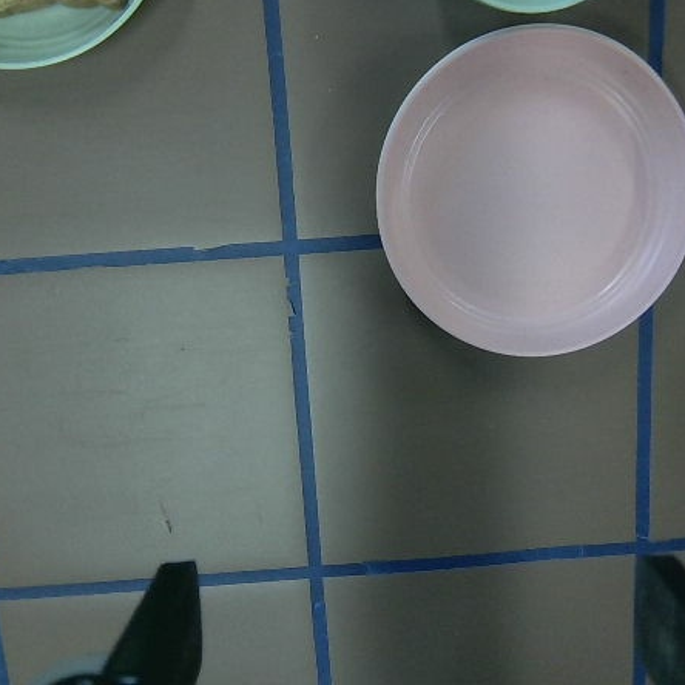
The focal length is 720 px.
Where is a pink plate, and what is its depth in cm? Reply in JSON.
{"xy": [540, 168], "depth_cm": 46.6}
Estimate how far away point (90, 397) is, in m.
0.495
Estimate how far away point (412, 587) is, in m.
0.530
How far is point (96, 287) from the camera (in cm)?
48.0
